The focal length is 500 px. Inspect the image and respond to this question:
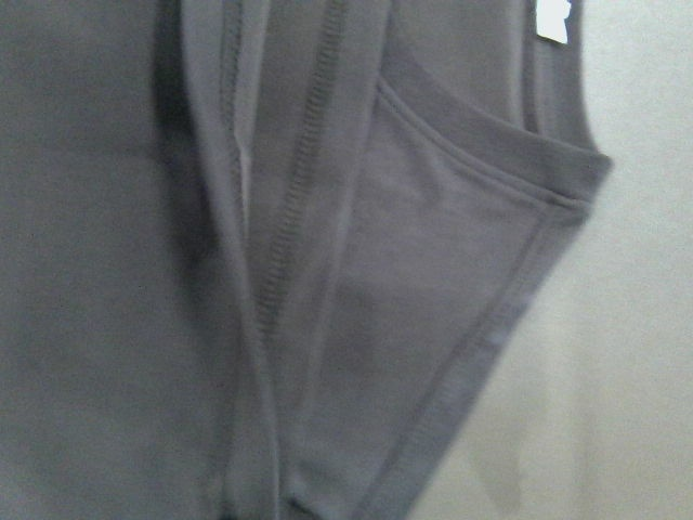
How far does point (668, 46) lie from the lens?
0.20m

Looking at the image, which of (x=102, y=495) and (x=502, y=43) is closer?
(x=102, y=495)

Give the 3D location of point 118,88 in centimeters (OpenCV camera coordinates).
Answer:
(-7.3, -5.4, 15.9)

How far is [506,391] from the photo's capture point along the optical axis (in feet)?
0.54

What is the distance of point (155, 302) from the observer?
0.15 metres

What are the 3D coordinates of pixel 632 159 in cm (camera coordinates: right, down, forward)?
(10.6, -3.7, 18.6)

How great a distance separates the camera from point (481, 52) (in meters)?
0.18

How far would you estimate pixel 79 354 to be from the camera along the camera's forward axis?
0.14 metres

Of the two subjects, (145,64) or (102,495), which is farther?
(145,64)

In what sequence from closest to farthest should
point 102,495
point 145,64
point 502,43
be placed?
point 102,495 < point 145,64 < point 502,43

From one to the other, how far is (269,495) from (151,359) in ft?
0.17

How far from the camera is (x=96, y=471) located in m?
0.14

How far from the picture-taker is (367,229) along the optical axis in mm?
165

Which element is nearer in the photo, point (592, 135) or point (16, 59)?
point (16, 59)

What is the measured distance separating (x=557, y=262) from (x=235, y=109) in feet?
0.40

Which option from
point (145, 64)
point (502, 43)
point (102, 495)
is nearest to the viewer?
point (102, 495)

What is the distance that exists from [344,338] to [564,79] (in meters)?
0.12

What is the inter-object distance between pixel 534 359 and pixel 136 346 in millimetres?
126

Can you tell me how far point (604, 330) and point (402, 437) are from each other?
3.16 inches

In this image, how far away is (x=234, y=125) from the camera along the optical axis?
6.38 inches

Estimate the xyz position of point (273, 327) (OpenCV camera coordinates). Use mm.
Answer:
(-23, 21, 153)

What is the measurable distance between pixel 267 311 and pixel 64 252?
6.3cm

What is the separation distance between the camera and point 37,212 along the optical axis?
0.490 ft
